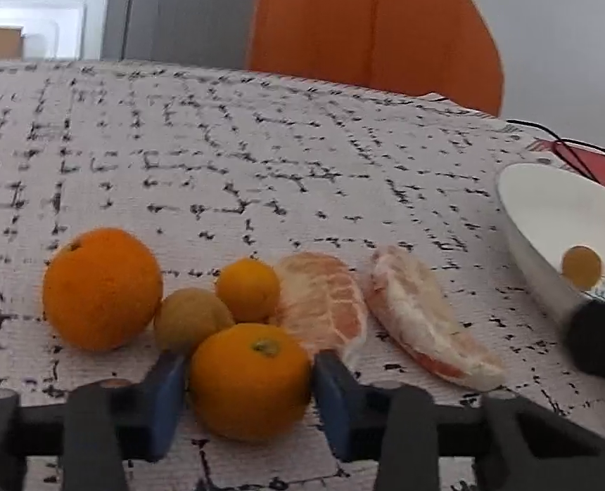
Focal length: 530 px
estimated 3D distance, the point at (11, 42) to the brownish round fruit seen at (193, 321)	60.4 inches
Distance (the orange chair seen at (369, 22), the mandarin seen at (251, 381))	29.2 inches
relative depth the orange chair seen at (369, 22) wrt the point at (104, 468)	27.1 inches
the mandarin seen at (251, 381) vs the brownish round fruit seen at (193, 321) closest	the mandarin
